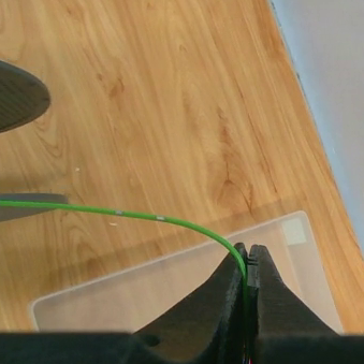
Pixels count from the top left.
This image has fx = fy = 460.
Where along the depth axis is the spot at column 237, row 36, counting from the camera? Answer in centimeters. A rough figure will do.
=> 59cm
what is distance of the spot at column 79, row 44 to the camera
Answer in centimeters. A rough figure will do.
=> 51cm
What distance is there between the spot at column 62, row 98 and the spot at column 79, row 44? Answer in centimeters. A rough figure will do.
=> 6cm
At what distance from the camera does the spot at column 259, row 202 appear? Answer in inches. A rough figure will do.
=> 22in
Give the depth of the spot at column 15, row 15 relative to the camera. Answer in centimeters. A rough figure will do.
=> 50cm
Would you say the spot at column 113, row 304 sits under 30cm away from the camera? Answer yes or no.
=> No
